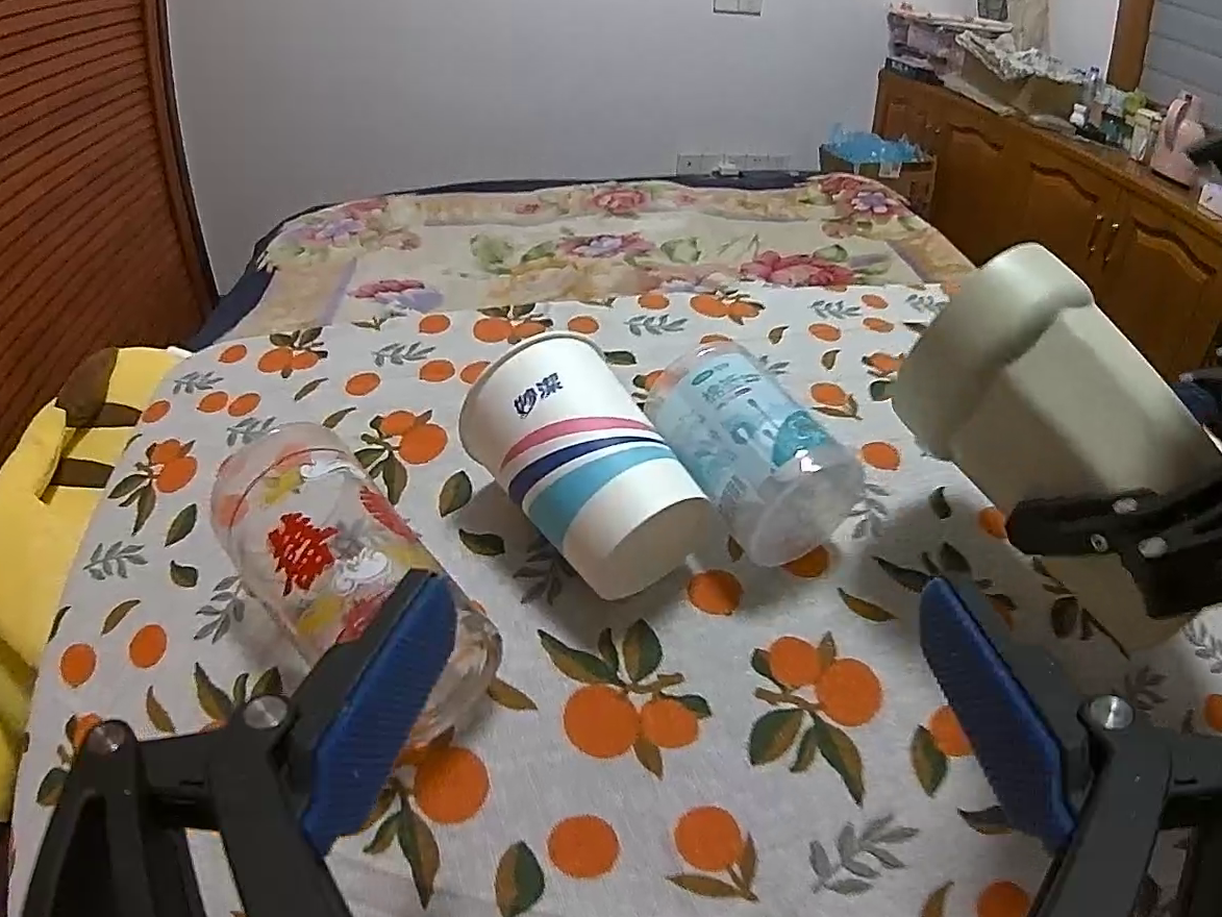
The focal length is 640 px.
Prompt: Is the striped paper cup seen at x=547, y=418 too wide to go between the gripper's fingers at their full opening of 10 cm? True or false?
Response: False.

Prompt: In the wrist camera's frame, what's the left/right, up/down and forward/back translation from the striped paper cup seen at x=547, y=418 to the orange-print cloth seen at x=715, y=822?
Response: Right by 5.8 cm, down by 12.2 cm, back by 5.6 cm.

